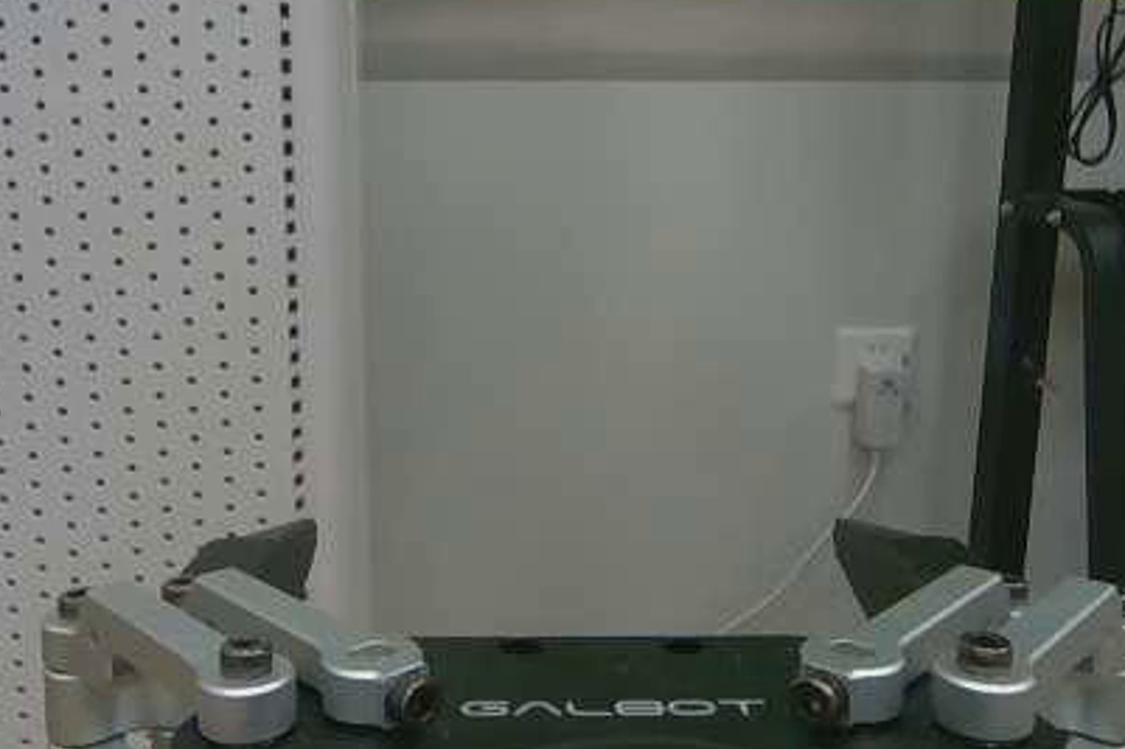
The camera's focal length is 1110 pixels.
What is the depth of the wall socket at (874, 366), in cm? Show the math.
Actual span ≈ 8.3 cm
Edges: (834, 366), (913, 366)
Span in the image = 913 − 834 = 79 px
Depth = focal length × actual span ÷ span in the image = 1110 × 8.3 ÷ 79 = 116.6 cm
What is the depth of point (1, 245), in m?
0.558
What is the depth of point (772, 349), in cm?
116.1
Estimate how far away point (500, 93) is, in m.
1.088
